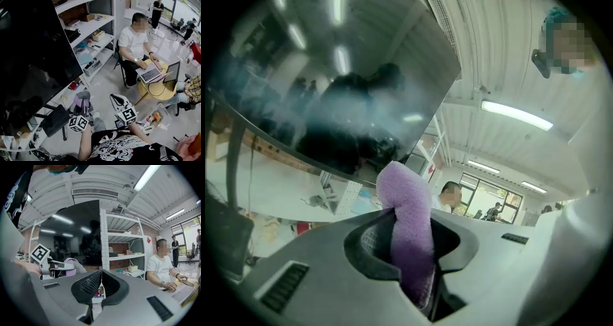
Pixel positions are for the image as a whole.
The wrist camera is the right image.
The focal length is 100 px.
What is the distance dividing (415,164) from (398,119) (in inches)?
56.01

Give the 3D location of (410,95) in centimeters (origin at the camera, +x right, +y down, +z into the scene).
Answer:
(0.6, -19.0, 24.9)

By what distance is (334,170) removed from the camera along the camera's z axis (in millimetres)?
190

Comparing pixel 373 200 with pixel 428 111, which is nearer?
pixel 428 111

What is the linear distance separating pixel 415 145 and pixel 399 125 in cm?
10.2

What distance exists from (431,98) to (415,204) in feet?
1.185

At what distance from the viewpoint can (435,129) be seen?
134.0 cm

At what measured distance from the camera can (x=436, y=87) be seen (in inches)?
11.96

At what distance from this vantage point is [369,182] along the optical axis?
263mm

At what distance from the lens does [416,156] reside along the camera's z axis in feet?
5.539

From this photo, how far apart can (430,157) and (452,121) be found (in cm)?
158.8

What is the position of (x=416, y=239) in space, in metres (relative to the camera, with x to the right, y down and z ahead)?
(0.008, 0.068, 0.069)

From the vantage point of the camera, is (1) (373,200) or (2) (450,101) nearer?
(1) (373,200)

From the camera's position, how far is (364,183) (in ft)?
0.837

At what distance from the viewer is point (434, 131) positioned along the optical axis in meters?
1.440

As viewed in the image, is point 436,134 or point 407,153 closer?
point 407,153
